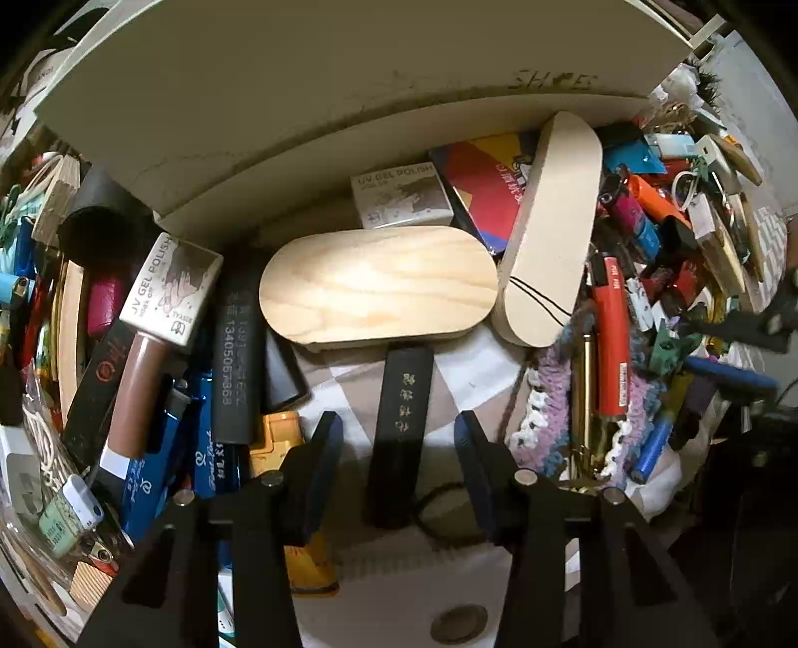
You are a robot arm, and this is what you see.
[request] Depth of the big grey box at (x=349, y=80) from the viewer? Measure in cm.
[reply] Depth: 6.7 cm.
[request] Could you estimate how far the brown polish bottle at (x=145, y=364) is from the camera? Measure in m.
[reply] 0.081 m, roughly.
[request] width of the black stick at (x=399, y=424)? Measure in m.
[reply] 0.018 m wide.
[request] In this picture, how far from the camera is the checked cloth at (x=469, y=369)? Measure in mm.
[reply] Depth: 122 mm.
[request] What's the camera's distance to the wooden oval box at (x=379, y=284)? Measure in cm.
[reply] It's 10.6 cm away.
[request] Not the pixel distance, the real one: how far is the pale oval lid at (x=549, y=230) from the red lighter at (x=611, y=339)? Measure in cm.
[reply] 5.0 cm
